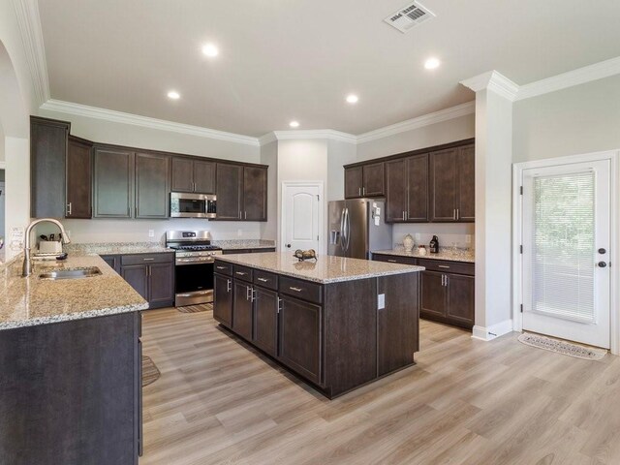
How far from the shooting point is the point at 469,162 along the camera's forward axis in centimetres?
432

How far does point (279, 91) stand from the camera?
4.29 meters

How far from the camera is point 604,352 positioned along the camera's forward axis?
11.2ft

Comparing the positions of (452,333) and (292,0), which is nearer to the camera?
(292,0)

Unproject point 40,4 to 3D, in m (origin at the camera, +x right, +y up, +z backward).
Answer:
(-2.09, 1.77, -2.62)

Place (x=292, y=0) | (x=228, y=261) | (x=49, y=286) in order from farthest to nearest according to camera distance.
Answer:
(x=228, y=261) → (x=292, y=0) → (x=49, y=286)

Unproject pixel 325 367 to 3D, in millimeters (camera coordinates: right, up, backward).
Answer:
(116, -983, -2459)

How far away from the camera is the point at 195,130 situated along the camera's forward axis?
5.85 meters

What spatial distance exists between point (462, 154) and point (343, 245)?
2196mm

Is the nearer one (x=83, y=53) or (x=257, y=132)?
(x=83, y=53)

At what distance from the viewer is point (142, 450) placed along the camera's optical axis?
1.90 metres

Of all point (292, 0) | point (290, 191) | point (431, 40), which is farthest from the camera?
point (290, 191)

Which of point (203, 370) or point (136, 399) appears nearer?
point (136, 399)

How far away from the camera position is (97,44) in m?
3.19

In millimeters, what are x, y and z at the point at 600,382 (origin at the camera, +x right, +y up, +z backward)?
(2375, -1225, -2766)

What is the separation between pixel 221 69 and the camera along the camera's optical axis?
3676 millimetres

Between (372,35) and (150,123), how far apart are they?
3916 mm

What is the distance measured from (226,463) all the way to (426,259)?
345cm

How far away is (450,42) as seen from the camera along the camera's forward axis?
3.11 m

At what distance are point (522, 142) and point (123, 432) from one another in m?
4.65

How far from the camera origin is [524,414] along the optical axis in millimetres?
2312

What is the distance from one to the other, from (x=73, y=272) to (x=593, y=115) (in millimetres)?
5233

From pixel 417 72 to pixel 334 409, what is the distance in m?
3.44
